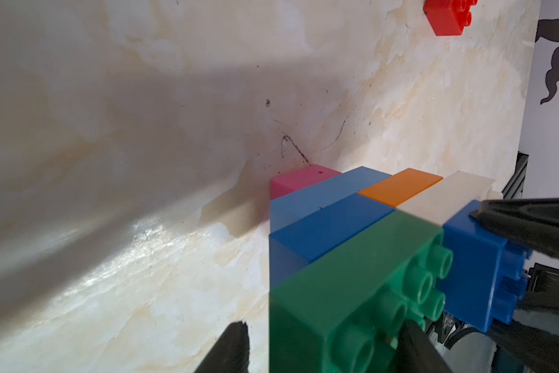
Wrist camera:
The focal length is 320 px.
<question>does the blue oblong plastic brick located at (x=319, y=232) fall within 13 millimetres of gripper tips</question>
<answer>no</answer>
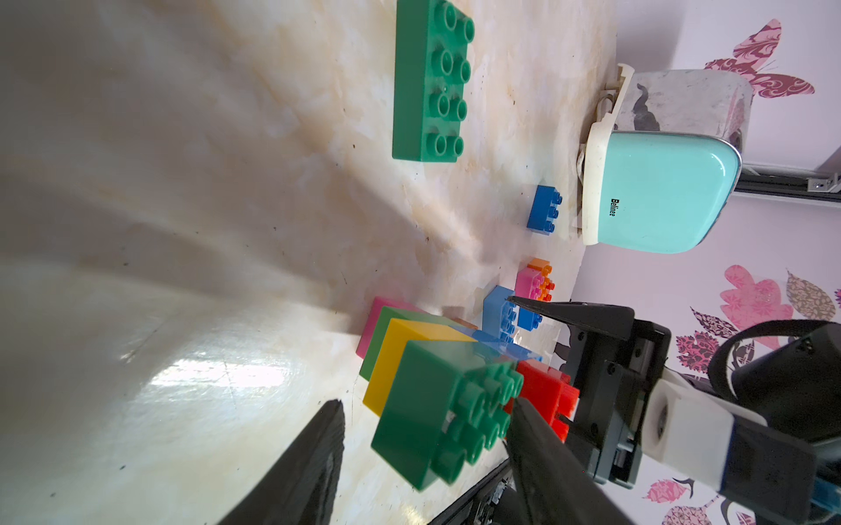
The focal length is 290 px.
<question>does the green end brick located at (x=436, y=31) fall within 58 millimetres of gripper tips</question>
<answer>no</answer>
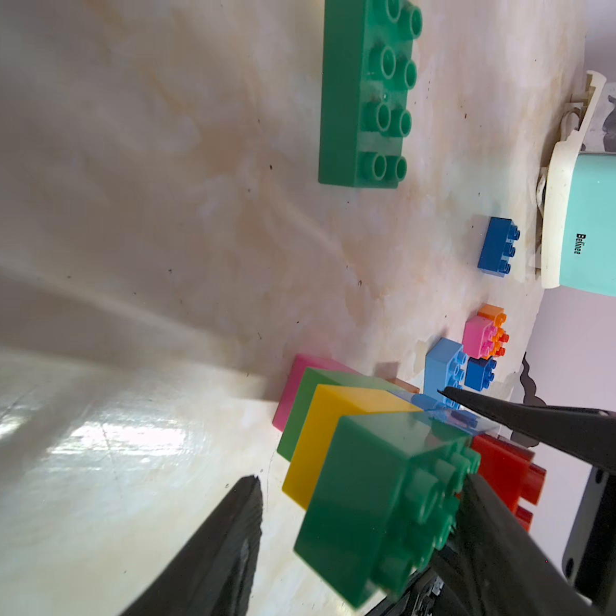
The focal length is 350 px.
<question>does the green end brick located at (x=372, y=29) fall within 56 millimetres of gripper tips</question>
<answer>no</answer>
